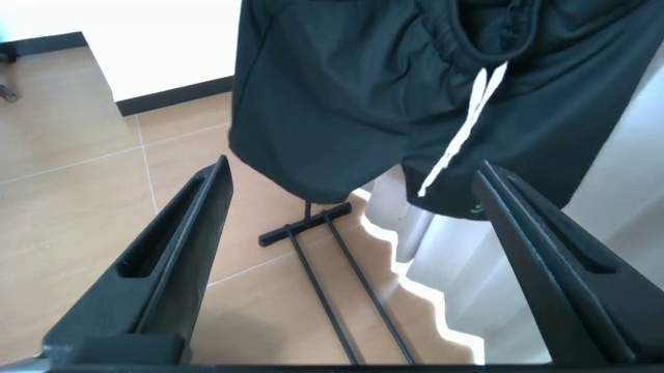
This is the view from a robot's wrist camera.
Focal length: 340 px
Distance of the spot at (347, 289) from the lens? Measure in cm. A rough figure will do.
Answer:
122
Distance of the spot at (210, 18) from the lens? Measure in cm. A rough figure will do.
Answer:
158
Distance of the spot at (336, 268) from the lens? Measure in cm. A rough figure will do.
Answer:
127
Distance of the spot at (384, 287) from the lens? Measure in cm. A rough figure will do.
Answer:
124
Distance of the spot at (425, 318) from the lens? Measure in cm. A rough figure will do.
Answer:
117
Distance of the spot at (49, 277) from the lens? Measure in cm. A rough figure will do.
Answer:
116
